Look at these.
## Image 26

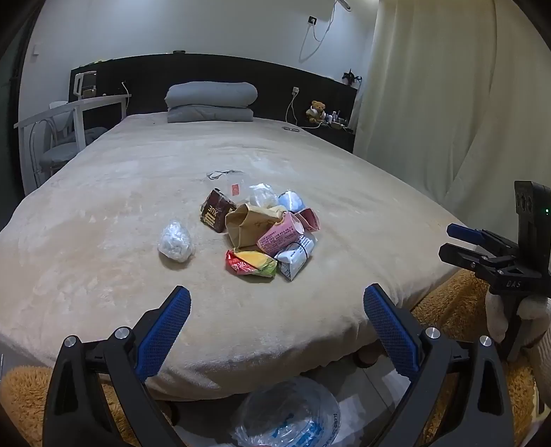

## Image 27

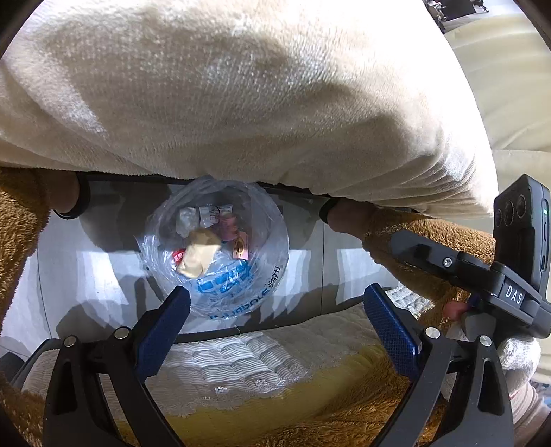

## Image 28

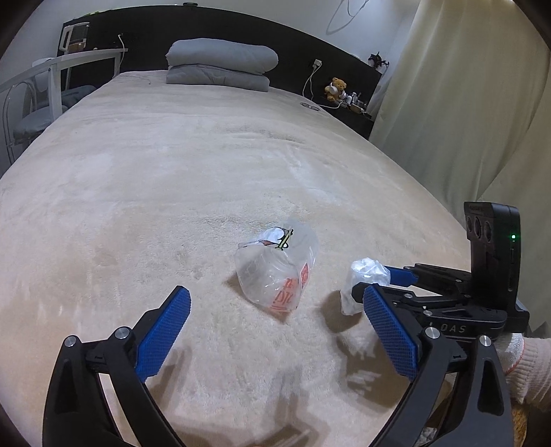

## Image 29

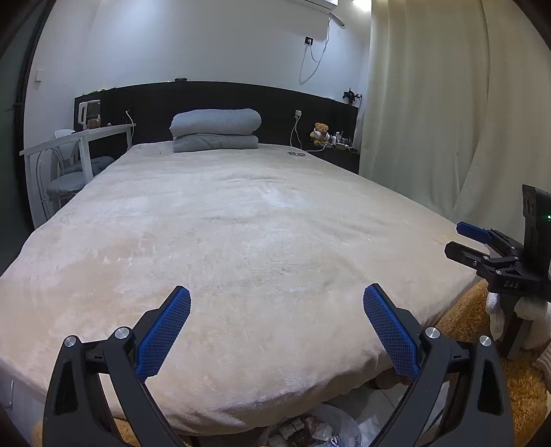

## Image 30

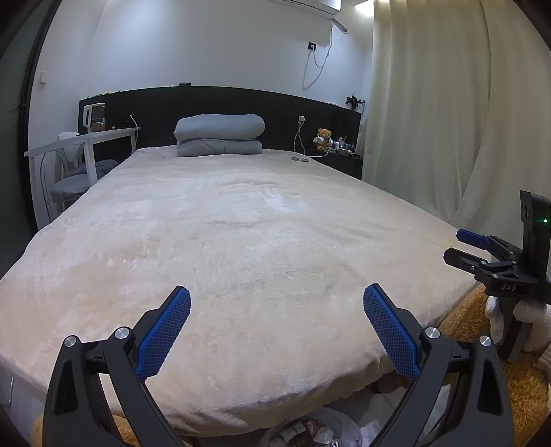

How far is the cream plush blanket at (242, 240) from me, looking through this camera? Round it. The cream plush blanket at (242, 240) sits 0.44 m from the camera.
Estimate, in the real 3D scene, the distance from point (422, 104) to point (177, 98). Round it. The vector from point (422, 104) to point (177, 98) has a length of 2.09 m.
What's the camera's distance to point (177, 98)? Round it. The camera is separated from point (177, 98) by 1.58 m.
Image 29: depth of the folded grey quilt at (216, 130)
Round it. The photo places the folded grey quilt at (216, 130) at a depth of 1.44 m.
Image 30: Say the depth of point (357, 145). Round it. From the lens, point (357, 145) is about 2.28 m away.
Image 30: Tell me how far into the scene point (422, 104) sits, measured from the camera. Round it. The z-distance from the camera to point (422, 104) is 1.26 m.
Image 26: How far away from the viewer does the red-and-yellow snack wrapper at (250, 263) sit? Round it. The red-and-yellow snack wrapper at (250, 263) is at a depth of 0.28 m.
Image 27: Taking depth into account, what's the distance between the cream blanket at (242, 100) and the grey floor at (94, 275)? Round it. A string stretched from the cream blanket at (242, 100) to the grey floor at (94, 275) would measure 0.49 m.
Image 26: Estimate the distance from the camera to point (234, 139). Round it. The photo places point (234, 139) at a depth of 0.78 m.
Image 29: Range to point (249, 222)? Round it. Point (249, 222) lies at roughly 0.48 m from the camera.
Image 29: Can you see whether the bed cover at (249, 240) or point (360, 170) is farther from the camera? As for the bed cover at (249, 240) and point (360, 170), the farther away is point (360, 170).
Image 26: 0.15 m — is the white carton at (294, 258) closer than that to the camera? No.
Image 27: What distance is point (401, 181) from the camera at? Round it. Point (401, 181) sits 0.16 m from the camera.
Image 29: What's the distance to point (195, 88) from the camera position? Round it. Point (195, 88) appears at a camera distance of 1.59 m.
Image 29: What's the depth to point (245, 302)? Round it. The estimated depth of point (245, 302) from the camera is 0.30 m.
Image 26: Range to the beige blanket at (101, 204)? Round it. The distance between the lens and the beige blanket at (101, 204) is 0.33 m.
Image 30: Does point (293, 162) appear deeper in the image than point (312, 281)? Yes.
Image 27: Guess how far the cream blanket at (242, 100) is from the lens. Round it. The cream blanket at (242, 100) sits 0.07 m from the camera.
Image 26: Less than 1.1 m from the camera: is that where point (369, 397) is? Yes.
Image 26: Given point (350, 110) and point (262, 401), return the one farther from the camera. Between point (350, 110) and point (262, 401), the more distant from the lens is point (350, 110).
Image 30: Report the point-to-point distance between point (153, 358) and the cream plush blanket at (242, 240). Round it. In the real scene, point (153, 358) and the cream plush blanket at (242, 240) are separated by 0.38 m, point to point.
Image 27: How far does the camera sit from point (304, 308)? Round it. The range from the camera to point (304, 308) is 0.61 m.
